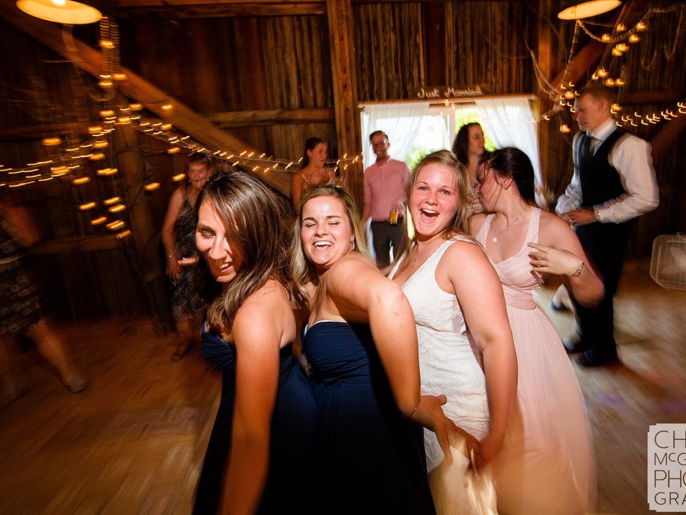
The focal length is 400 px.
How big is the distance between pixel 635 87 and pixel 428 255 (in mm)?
5394

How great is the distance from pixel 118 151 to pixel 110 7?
49.9 inches

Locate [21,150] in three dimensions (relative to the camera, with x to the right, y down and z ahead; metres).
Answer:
(-3.31, -1.10, 4.23)

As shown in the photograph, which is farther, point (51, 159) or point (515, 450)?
point (51, 159)

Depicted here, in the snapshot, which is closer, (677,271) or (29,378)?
(29,378)

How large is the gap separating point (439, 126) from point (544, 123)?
4.11ft

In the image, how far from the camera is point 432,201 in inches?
56.2

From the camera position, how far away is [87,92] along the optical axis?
13.4 feet

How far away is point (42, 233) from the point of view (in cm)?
442

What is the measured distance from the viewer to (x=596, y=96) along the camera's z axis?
254cm

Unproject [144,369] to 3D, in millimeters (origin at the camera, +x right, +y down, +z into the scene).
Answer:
(-1702, 961, 3503)

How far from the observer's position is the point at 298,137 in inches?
181

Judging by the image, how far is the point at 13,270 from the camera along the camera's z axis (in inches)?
115

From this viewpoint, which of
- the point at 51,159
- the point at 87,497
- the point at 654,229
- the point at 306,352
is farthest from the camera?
the point at 654,229

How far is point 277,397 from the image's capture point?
1253 millimetres

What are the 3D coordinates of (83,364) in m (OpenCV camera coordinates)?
(-2.32, 0.96, 3.66)

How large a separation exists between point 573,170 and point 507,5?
6.85 ft

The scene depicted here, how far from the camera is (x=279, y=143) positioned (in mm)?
4575

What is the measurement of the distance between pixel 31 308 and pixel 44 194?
1.88 metres

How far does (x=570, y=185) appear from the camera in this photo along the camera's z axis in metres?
2.90

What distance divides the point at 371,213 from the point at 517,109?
2.35m

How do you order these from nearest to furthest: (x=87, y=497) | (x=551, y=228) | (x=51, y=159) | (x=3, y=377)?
(x=551, y=228) → (x=87, y=497) → (x=3, y=377) → (x=51, y=159)
